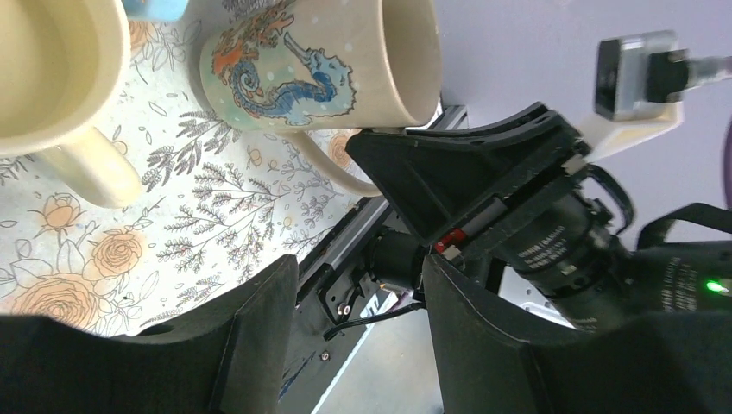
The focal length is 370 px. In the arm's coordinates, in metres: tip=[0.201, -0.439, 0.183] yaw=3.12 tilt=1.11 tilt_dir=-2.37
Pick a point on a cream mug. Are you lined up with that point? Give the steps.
Cream mug: at (65, 36)
Spot straight below the gripper: (157, 212)
Offset right in the picture ≈ -0.043 m
Offset up in the picture ≈ 0.098 m
Picture right, in the arm's axes = (cos(yaw), sin(yaw)) = (cos(3.12), sin(3.12)) = (-1.000, 0.022)
Picture up, in the arm's axes = (-sin(yaw), cos(yaw)) = (-0.022, -1.000)
Move = offset right × picture right + offset up × picture up = -0.043 × (-1.000, 0.022) + 0.098 × (-0.022, -1.000) = (0.041, -0.099) m
Target = tip + move = (0.201, -0.439) + (0.041, -0.099) = (0.242, -0.538) m
Length of the move = √(0.041² + (-0.099)²) = 0.107 m
Lined up (within 0.02 m)? 0.107 ≥ 0.02, so no
